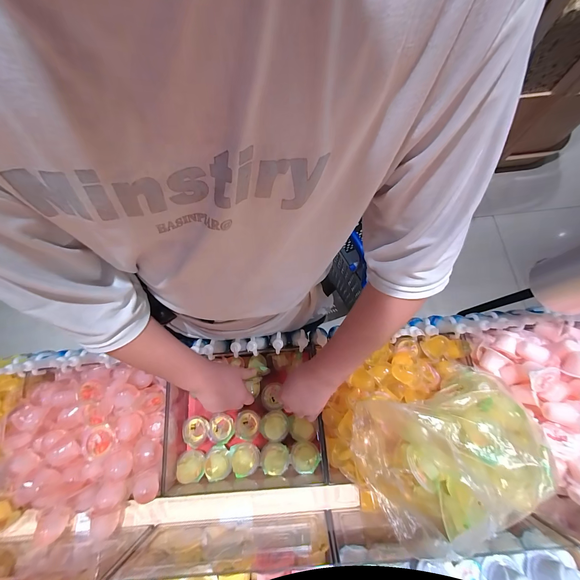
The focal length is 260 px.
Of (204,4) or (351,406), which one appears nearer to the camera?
(204,4)

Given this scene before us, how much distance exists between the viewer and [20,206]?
0.205 meters

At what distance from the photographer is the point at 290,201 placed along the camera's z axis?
224mm

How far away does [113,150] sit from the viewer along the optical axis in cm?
16.7

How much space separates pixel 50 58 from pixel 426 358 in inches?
23.19

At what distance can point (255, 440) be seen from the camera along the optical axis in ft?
1.739

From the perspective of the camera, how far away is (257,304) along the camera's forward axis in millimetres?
348

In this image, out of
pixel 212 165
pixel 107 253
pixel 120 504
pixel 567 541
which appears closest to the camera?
pixel 212 165

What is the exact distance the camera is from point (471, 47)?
16.2 centimetres

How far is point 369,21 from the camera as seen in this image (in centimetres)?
14.7

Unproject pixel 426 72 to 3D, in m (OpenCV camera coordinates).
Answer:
(0.093, -0.148, 0.174)

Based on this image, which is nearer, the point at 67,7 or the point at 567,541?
the point at 67,7

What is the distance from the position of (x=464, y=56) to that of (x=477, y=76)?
0.019 meters

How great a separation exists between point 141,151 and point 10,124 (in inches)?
2.58

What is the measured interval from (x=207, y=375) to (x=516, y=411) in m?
0.458

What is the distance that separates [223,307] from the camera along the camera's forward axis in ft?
1.133

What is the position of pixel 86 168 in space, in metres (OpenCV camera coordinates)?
(-0.138, -0.082, 0.173)

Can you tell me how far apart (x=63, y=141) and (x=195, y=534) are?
559mm

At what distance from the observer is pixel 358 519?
44.8 centimetres

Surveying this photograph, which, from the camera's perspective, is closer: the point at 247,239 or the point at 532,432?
the point at 247,239

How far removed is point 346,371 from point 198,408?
38.9cm

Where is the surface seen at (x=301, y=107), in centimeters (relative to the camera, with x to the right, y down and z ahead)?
(0.8, -11.9, 16.7)

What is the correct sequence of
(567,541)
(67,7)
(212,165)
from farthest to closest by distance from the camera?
1. (567,541)
2. (212,165)
3. (67,7)
